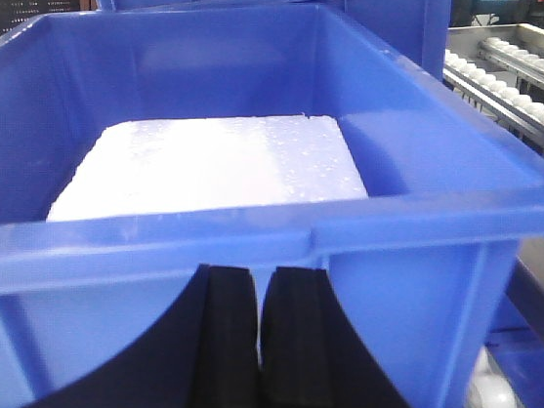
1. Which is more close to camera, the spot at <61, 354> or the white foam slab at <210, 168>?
spot at <61, 354>
